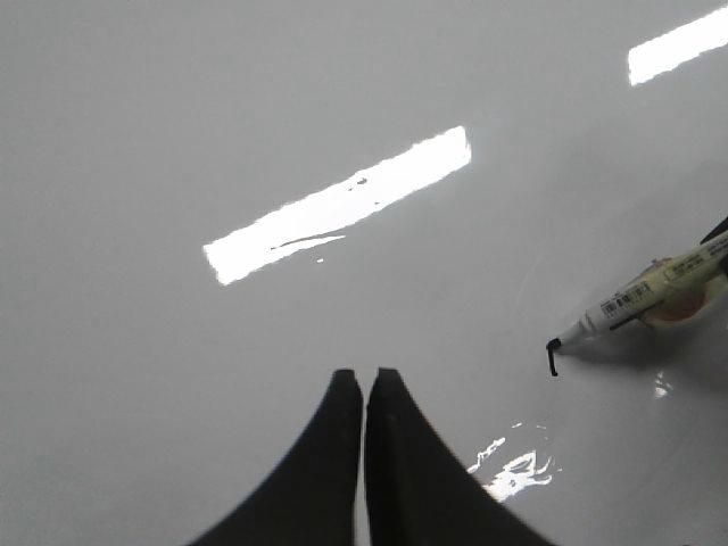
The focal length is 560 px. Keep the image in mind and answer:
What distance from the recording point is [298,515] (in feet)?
0.215

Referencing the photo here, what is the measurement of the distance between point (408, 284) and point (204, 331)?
107 millimetres

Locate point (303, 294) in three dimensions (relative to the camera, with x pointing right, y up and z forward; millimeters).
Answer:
(-32, -23, 289)

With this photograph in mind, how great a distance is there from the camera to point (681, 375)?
0.293m

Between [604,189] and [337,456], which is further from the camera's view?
[604,189]

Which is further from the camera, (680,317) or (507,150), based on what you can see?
(507,150)

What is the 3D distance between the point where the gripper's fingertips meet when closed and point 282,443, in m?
0.159

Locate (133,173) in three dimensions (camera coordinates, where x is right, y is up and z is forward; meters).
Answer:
(-0.125, 0.042, 0.305)

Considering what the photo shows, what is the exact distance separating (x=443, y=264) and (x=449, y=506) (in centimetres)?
23.7

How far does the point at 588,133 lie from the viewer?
1.136 ft

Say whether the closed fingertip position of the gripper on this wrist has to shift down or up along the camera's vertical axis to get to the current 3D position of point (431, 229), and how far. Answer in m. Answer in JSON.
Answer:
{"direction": "up", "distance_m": 0.045}

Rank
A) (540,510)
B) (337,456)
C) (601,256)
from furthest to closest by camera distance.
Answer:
(601,256), (540,510), (337,456)

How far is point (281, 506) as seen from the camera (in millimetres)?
67

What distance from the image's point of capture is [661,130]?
354 millimetres

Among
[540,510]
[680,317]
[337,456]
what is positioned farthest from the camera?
[680,317]

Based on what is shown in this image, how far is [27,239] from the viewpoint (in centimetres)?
28.5

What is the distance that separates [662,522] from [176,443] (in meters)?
0.227

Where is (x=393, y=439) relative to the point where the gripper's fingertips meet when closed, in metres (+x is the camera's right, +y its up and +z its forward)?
(0.005, 0.004, -0.031)

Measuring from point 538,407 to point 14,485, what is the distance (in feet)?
0.789

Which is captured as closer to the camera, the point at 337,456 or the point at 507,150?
the point at 337,456

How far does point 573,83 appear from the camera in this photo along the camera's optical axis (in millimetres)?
360

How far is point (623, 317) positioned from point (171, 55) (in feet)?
0.948

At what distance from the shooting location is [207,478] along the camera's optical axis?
25.2 cm

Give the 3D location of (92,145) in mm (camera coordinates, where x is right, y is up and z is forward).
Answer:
(-148, 58, 309)

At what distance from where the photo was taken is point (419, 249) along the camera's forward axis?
1.000 ft

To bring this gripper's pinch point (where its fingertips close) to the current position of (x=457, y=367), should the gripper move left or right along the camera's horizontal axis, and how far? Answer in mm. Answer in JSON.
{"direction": "right", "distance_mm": 47}

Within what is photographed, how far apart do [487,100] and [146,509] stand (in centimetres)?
28.5
